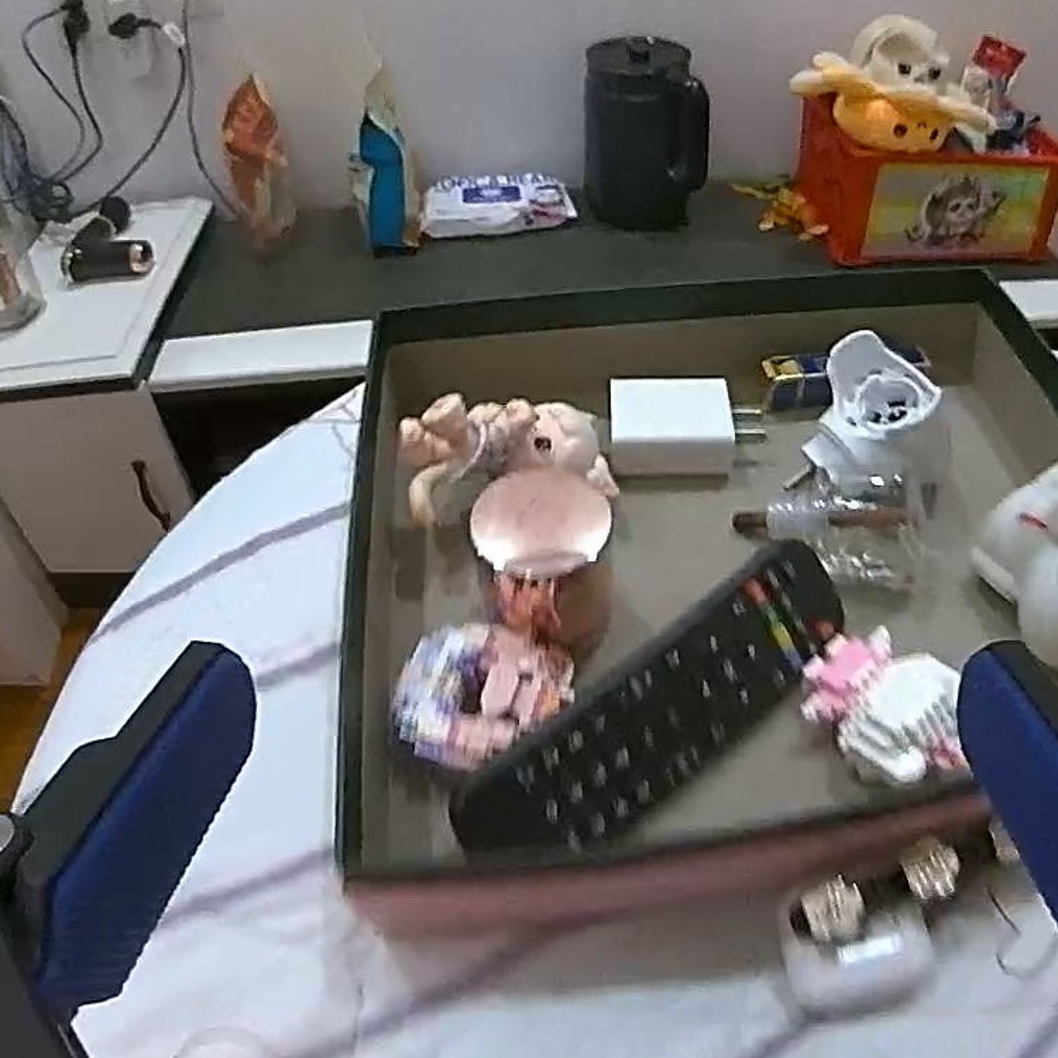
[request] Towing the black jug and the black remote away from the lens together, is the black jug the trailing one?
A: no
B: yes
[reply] A
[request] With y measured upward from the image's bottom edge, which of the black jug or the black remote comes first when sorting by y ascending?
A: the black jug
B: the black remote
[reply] B
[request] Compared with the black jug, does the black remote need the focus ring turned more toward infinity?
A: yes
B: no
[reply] B
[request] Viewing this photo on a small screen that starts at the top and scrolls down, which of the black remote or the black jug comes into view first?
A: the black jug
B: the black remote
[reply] A
